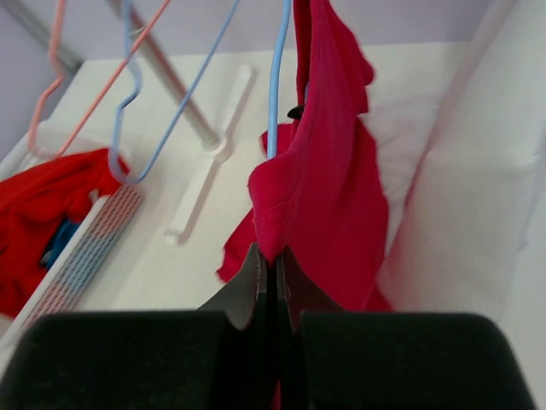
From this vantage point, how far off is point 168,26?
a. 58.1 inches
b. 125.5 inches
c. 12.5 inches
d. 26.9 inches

d

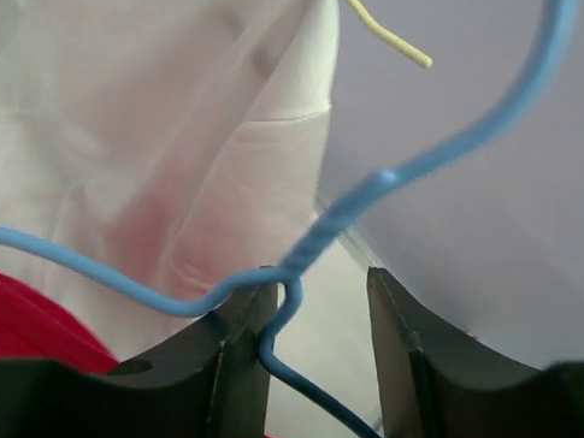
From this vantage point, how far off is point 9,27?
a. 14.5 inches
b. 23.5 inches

b

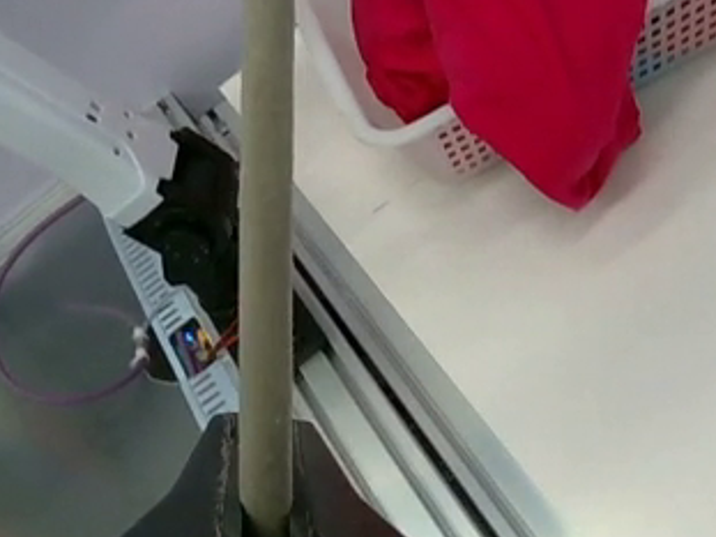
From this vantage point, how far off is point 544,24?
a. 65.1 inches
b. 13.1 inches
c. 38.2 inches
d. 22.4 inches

d

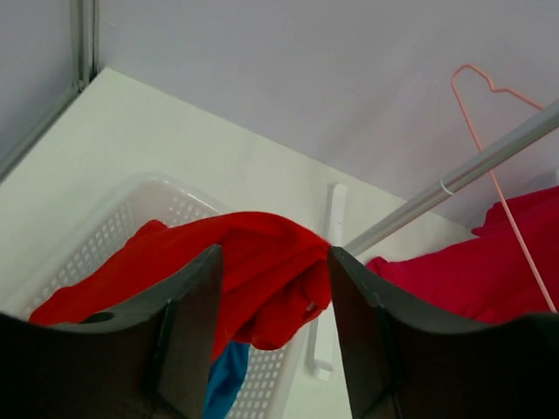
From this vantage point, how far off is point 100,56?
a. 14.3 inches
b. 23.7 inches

b

